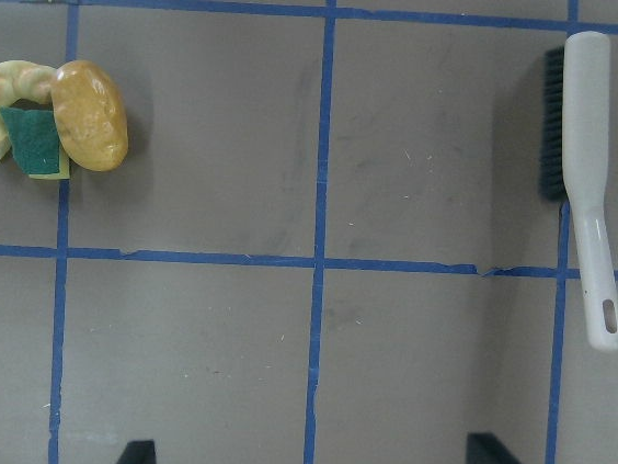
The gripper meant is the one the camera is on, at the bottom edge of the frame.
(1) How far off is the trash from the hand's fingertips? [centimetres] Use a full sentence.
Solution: From the end effector fingertips to the trash it is 40.3 centimeters.
